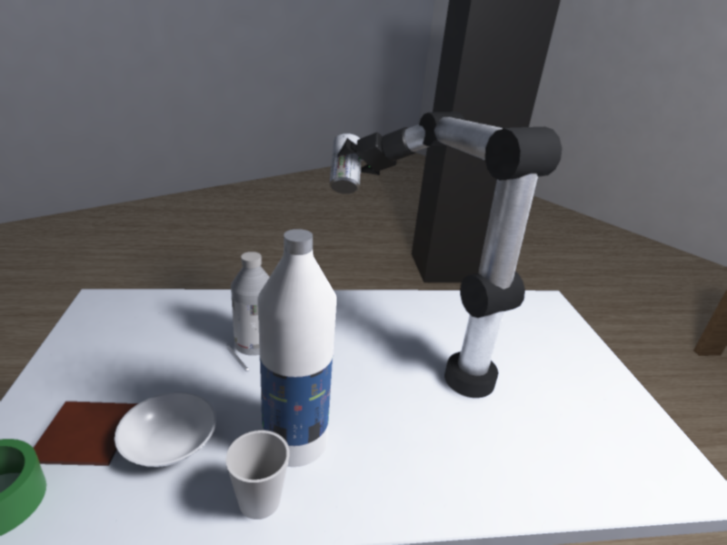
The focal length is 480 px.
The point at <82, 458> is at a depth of 23.4 in.
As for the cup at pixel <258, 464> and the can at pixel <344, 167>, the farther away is the can.
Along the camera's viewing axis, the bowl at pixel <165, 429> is 25.4 in out.
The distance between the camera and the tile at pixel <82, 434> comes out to 24.6 in.
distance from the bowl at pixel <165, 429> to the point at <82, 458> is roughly 3.9 in
